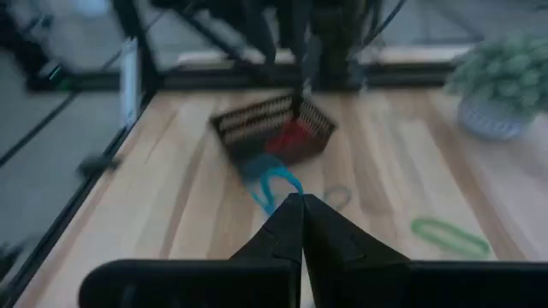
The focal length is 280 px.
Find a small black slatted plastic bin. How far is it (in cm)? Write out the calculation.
Pixel: (278, 128)
Edge pixels: (225, 151), (323, 114)
Apparent size = sqrt((323 - 225)**2 + (151 - 114)**2) = 105 px
Physical size ~ 15.4 cm
Depth = focal length * physical size / apparent size = 280 * 15.4 / 105 = 41.1 cm
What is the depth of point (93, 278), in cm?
3.6
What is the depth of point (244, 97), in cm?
53.6
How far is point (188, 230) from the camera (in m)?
0.331
